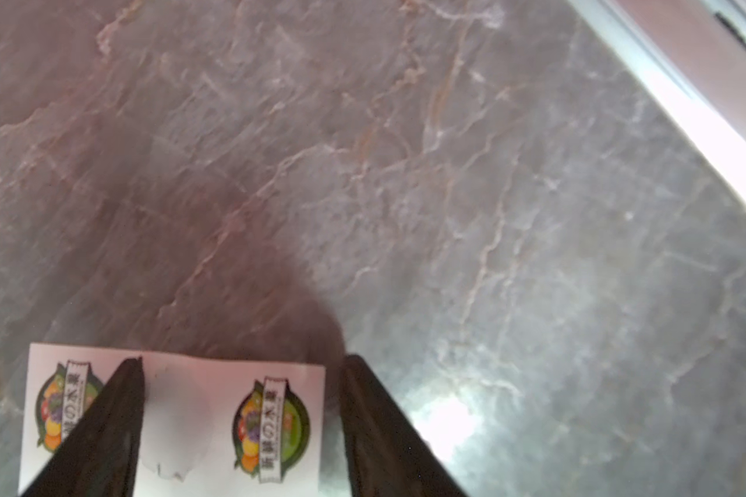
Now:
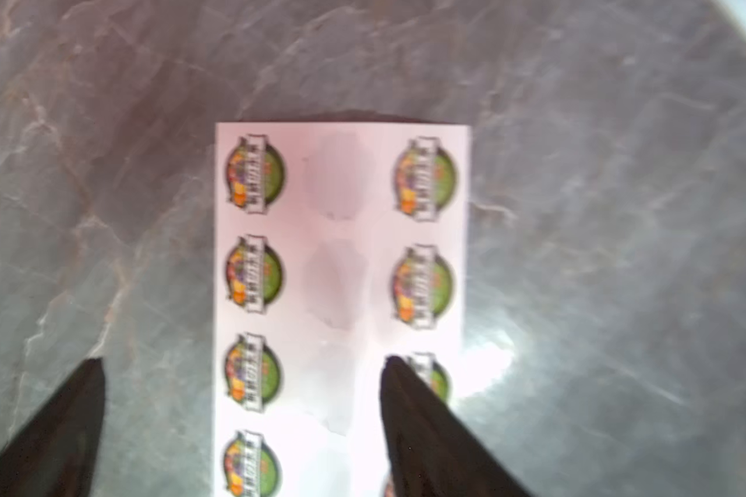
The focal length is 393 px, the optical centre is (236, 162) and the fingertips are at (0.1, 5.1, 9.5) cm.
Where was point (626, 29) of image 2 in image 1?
[623, 182]
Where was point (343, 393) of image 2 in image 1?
out of view
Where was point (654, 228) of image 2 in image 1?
[670, 408]
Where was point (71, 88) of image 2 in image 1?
out of view
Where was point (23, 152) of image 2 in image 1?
out of view
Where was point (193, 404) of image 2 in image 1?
out of view
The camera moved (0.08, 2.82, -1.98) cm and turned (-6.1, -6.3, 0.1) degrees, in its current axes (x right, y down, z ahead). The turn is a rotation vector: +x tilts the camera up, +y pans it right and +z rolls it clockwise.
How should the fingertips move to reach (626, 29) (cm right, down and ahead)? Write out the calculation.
In image 1: (623, 182)
Lens distortion: small, but non-square pixels can throw off triangulation
Depth by eye ≈ 10.7 cm
Right of the camera ≈ 10.7 cm
Down from the camera ≈ -3.4 cm
Offset = (right, down, depth) − fingertips = (10.7, -3.4, 10.7) − (0.1, 5.1, 9.5) = (10.6, -8.5, 1.2) cm
Would closing now pinch that exact spot? no
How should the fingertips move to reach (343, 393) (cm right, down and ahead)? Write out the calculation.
In image 1: out of view, so can't triangulate
Depth by eye ≈ 12.2 cm
Right of the camera ≈ 3.3 cm
Down from the camera ≈ 6.7 cm
Offset = (right, down, depth) − fingertips = (3.3, 6.7, 12.2) − (0.1, 5.1, 9.5) = (3.2, 1.6, 2.7) cm
Would closing now pinch that exact spot? no
